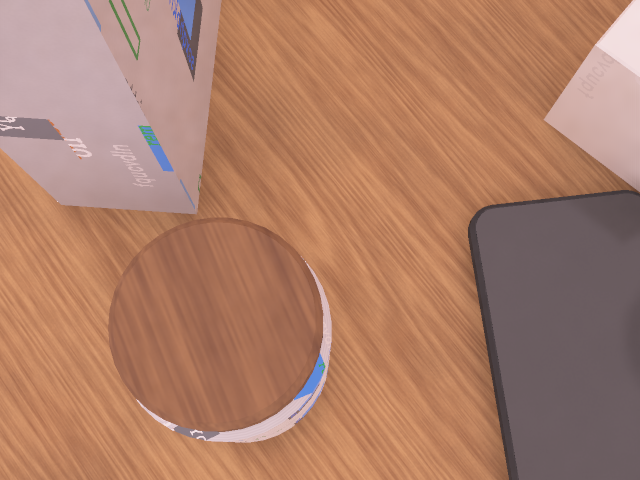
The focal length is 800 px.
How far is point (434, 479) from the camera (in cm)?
29.1
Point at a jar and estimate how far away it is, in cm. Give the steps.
Pixel: (221, 331)
Edge pixels: (108, 323), (330, 335)
Span in pixels = sqrt((330 - 108)^2 + (335 - 323)^2) = 222 px
True span: about 6.1 cm
Depth = focal length * true span / span in pixels = 800 * 6.1 / 222 = 22.0 cm
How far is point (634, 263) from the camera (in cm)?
30.2
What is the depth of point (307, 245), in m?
0.312
